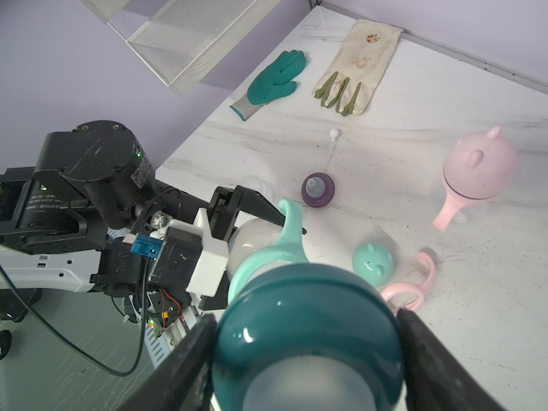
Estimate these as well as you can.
Is the pink bottle @ (482, 160) less than 200 millimetres from the gripper's fingertips? (Y/N) N
